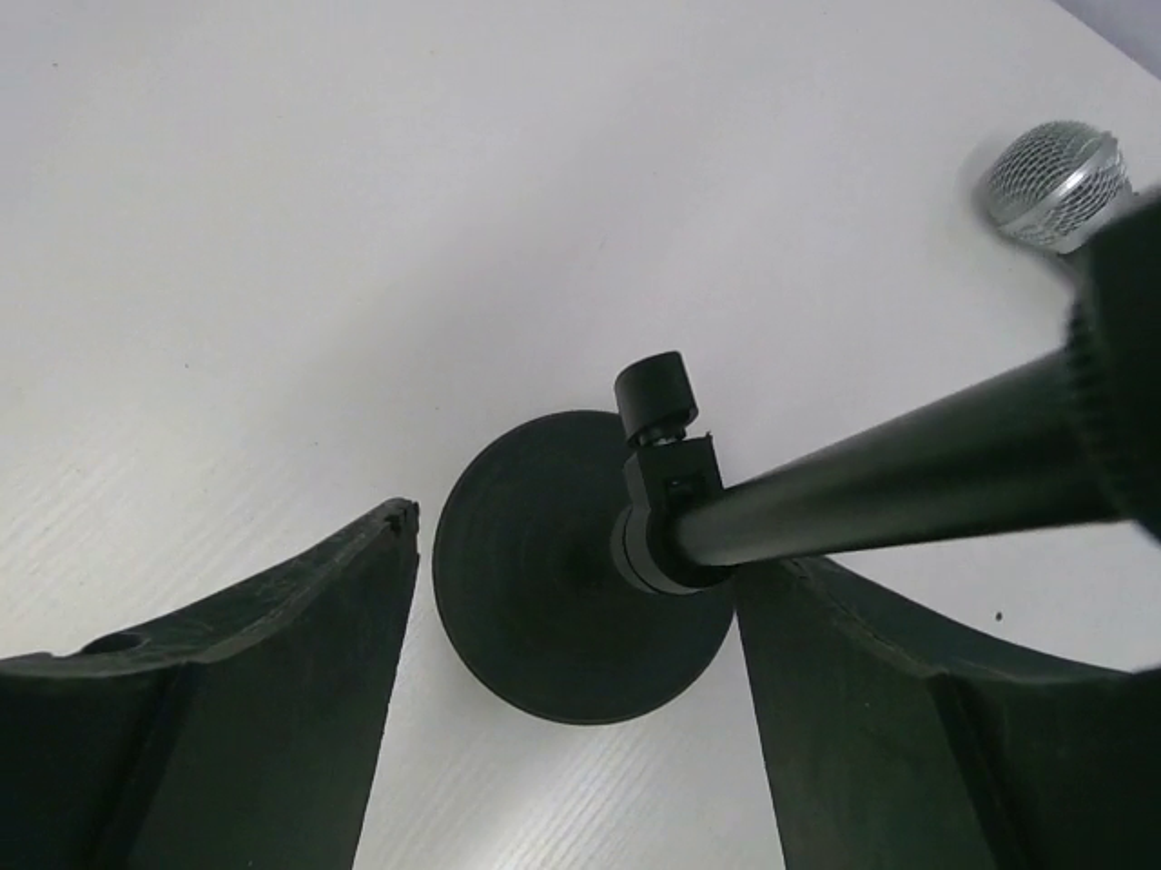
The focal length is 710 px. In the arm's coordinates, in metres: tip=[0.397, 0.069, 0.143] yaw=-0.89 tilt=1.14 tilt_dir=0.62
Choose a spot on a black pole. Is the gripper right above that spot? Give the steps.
Black pole: at (989, 461)
Where the gripper would land: (531, 565)
Gap right in the picture ≈ 0.022 m
Gap up in the picture ≈ -0.009 m (as if seen from straight overhead; perspective puts the point's pixel above the landing spot)
Picture right, in the arm's axes = (cos(yaw), sin(yaw)) = (cos(-0.89), sin(-0.89)) = (0.629, -0.777)
Picture up, in the arm's axes = (-sin(yaw), cos(yaw)) = (0.777, 0.629)
Move = gap right × picture right + gap up × picture up = 0.022 × (0.629, -0.777) + (-0.009) × (0.777, 0.629) = (0.007, -0.023) m
Target = tip + move = (0.397, 0.069) + (0.007, -0.023) = (0.404, 0.046) m
Distance to move = √(0.007² + (-0.023)²) = 0.024 m
Lined up (within 0.02 m)? 0.024 ≥ 0.02, so no
